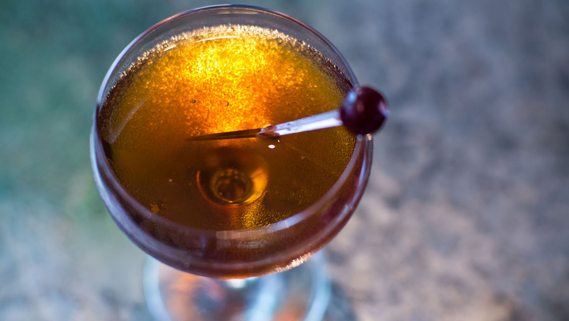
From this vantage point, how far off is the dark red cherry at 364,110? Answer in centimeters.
25.5 centimeters
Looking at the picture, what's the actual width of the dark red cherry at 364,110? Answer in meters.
0.015 meters
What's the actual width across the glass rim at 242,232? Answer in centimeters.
10.0 centimeters
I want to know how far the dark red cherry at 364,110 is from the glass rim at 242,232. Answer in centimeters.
6.4 centimeters
